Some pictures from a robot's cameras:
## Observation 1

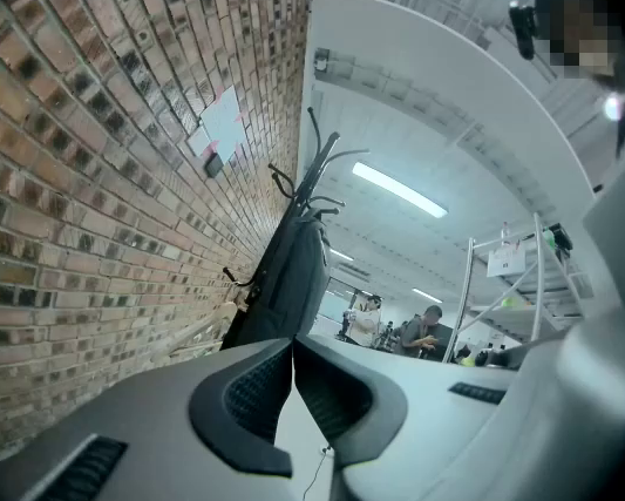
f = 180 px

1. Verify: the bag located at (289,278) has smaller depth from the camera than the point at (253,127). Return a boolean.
true
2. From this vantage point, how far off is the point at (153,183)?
0.410 m
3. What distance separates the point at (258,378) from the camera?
0.070 m
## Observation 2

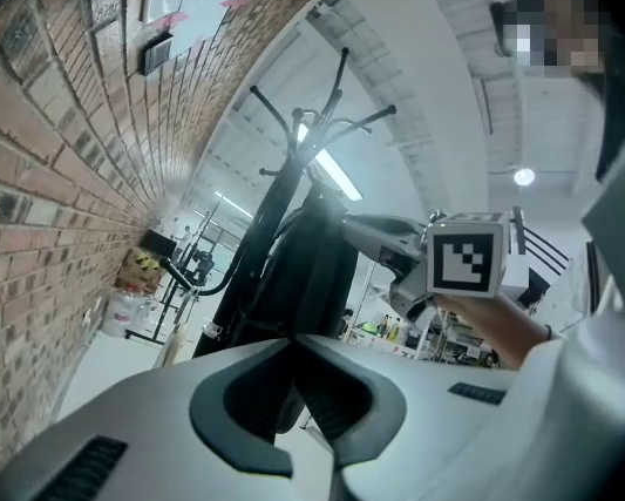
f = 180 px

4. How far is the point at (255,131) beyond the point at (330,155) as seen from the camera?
0.386 m
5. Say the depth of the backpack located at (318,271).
0.244 m
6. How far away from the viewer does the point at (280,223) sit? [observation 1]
0.565 m
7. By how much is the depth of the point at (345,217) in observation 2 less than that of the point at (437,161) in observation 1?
1.322 m
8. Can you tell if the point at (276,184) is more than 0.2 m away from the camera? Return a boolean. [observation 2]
true
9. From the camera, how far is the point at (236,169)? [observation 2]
3.025 m
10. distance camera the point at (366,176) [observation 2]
2.229 m
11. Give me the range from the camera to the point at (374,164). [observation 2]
1.999 m
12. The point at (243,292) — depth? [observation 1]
2.030 m
